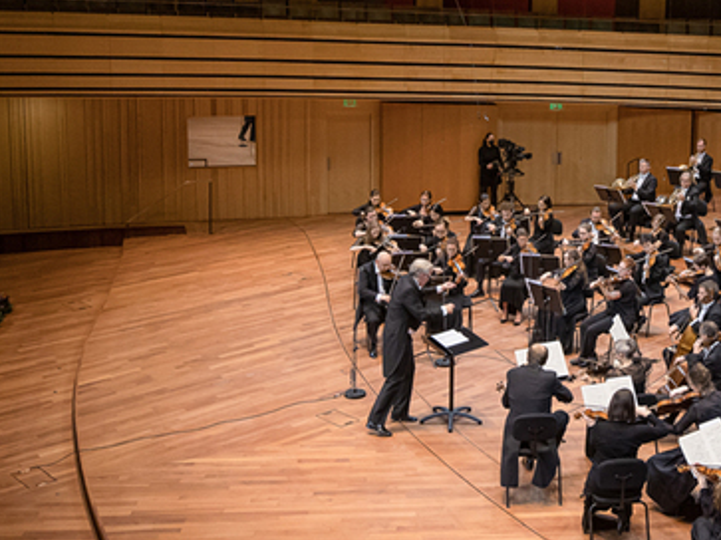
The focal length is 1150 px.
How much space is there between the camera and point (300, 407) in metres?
10.5

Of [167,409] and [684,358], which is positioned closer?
[684,358]

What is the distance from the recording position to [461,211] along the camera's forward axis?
1928 cm

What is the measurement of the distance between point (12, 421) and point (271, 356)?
2448 millimetres

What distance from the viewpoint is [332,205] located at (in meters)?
19.2

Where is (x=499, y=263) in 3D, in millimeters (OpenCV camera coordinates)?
(1591, -89, 12974)

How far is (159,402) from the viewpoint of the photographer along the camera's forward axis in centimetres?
1084

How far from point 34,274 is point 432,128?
6616 mm

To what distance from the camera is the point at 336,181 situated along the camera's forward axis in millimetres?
19105

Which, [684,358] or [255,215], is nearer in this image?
[684,358]

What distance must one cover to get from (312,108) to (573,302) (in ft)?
27.8

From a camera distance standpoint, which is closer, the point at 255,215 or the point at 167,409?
the point at 167,409

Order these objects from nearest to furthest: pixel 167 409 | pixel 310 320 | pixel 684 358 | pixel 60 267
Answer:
1. pixel 684 358
2. pixel 167 409
3. pixel 310 320
4. pixel 60 267

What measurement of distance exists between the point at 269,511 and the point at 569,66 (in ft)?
38.0

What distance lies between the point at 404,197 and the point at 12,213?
19.9 feet

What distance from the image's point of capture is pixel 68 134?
17.6 m

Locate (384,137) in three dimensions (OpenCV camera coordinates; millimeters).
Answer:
(414, -2192, 18860)

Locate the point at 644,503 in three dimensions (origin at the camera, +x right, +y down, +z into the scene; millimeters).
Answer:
(1937, 1572, 7810)

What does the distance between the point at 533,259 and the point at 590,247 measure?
2.20 feet

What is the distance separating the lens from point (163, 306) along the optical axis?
1387 cm

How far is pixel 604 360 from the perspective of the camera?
35.9 feet

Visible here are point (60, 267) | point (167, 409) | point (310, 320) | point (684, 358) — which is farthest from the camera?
point (60, 267)

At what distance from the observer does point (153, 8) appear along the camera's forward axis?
17531mm
